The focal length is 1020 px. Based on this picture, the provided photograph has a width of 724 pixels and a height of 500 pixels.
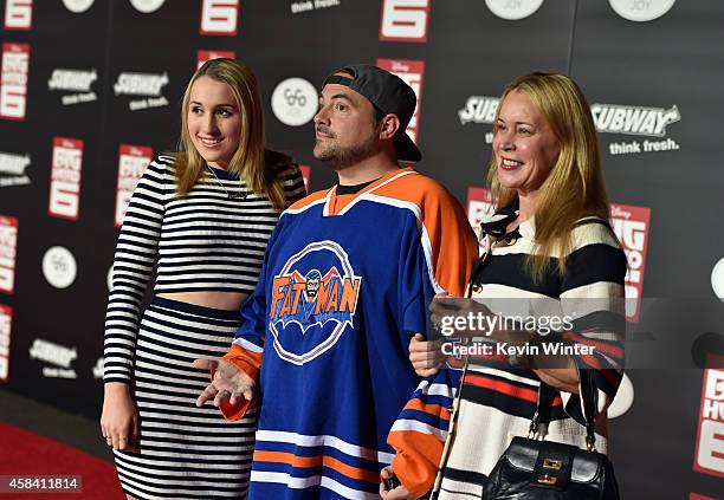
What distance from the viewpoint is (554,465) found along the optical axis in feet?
5.33

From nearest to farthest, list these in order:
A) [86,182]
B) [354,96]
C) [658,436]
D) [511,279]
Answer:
[511,279], [354,96], [658,436], [86,182]

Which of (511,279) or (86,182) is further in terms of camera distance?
(86,182)

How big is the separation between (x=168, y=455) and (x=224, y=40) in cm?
275

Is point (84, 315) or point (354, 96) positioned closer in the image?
point (354, 96)

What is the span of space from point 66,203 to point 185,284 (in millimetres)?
3186

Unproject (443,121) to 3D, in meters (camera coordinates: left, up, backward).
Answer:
(-0.31, 0.49, -3.88)

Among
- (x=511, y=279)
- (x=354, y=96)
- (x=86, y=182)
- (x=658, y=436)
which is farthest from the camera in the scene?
(x=86, y=182)

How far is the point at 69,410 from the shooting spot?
534 centimetres

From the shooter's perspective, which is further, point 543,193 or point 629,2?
point 629,2

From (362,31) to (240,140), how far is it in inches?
73.3

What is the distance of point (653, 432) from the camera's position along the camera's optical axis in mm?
3316

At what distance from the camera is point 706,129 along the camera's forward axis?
318 cm

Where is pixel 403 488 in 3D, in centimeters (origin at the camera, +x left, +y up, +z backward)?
(-8, -44, -187)

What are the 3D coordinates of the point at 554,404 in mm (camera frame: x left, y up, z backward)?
(-322, -260, -1711)

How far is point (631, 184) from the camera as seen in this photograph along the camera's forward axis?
3.35 m

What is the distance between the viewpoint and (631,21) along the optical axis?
11.0 ft

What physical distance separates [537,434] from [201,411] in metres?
0.96

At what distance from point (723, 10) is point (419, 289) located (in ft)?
5.77

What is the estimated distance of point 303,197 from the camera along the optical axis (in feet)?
7.98

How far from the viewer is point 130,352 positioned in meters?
2.39

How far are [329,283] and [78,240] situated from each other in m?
3.54

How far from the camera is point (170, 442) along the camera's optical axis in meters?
2.38
